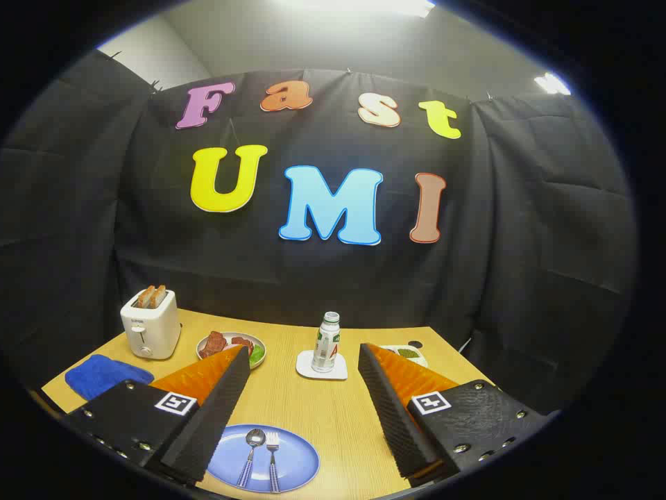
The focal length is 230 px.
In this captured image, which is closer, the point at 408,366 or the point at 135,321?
the point at 408,366

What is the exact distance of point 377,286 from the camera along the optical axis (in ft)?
2.677

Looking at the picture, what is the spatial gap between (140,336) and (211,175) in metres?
0.672

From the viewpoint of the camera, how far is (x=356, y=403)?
408 mm

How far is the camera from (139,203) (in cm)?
70.0

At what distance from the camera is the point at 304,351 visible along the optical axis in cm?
62.9

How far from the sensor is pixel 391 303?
0.830 m

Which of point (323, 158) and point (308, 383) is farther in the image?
point (323, 158)

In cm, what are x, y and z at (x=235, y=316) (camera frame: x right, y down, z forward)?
(-37.6, 29.6, 79.3)

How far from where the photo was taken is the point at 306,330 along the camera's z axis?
2.581 ft

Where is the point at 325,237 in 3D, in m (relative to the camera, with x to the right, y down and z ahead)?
(-0.024, -0.051, 0.777)

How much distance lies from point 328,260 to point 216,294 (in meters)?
0.457

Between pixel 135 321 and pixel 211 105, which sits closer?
pixel 135 321

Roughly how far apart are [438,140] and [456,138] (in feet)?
0.360

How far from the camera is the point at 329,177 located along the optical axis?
0.755m

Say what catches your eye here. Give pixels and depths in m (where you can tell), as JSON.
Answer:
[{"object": "white square coaster", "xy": [320, 371], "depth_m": 0.524}, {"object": "light wooden tabletop", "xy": [338, 416], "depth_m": 0.357}, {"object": "matching metal fork", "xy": [272, 459]}]

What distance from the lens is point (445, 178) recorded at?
779 millimetres

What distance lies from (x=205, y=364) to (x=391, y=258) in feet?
2.503
